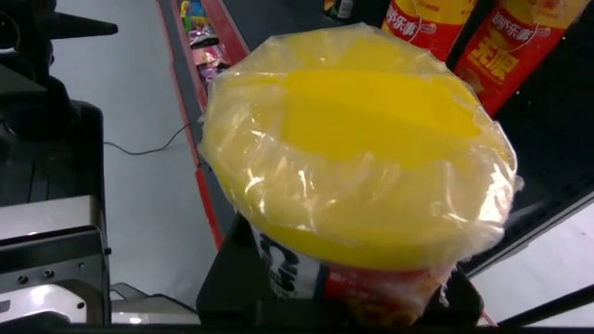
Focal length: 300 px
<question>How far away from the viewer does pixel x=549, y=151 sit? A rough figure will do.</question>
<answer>37 centimetres</answer>
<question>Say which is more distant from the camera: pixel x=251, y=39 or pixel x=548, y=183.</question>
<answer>pixel x=251, y=39</answer>
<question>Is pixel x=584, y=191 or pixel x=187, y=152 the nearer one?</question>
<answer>pixel x=584, y=191</answer>
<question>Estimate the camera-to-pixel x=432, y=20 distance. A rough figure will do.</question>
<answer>21 centimetres</answer>
